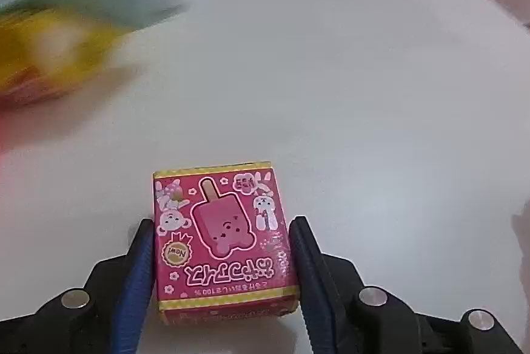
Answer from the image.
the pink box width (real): 1.6 inches
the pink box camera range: 4.2 inches
